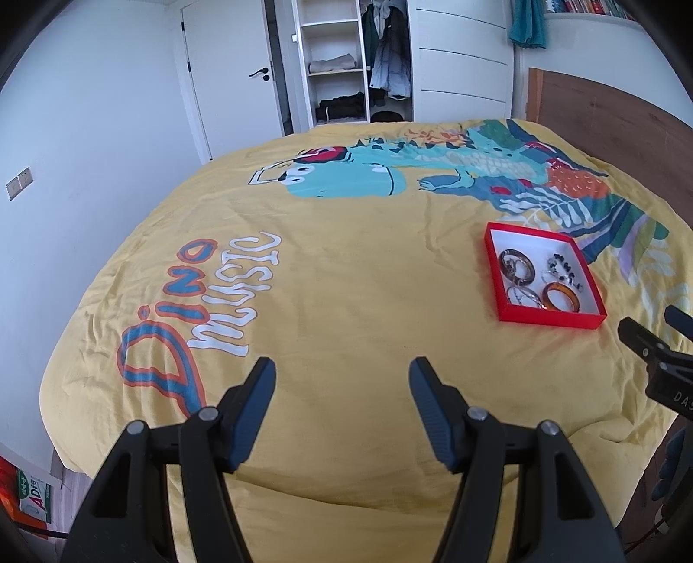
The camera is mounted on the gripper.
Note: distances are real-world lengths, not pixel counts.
| distance pixel (143, 355) to pixel (399, 341) | 39.0 cm |
| pixel (451, 180) distance from pixel (309, 369) | 61.9 cm |
| nearer the camera, pixel (309, 369) or pixel (291, 186) | pixel (309, 369) |
| camera range to pixel (399, 341) | 32.8 cm |
| pixel (434, 337) distance from lens | 32.8 cm |
| more remote of pixel (287, 403) and pixel (451, 180) | pixel (451, 180) |
